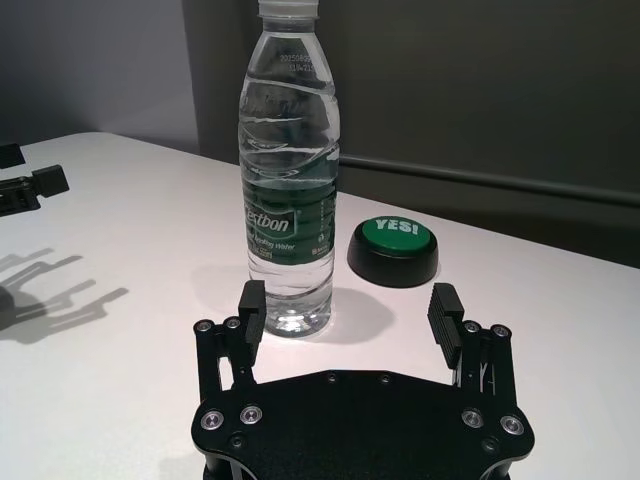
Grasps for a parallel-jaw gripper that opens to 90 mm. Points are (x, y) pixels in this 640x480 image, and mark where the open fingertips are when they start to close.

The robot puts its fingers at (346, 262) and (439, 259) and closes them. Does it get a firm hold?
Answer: Yes

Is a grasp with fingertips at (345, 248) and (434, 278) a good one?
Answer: Yes

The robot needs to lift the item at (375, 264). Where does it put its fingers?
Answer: [[346, 249], [439, 270]]

